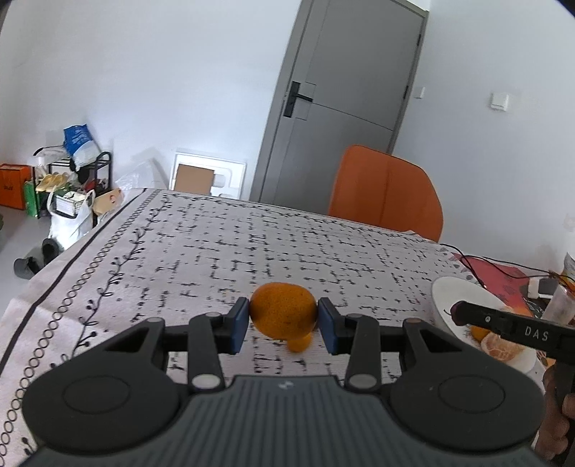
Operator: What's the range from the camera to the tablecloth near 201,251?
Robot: It's roughly 33.0 cm from the lens.
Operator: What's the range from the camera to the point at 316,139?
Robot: It's roughly 164.8 cm from the lens.
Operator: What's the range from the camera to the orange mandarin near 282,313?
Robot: It's roughly 13.0 cm from the lens.
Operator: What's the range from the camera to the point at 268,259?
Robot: It's roughly 35.3 cm from the lens.
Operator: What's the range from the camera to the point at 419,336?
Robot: It's roughly 8.1 cm from the lens.
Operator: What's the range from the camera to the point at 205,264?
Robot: It's roughly 30.7 cm from the lens.
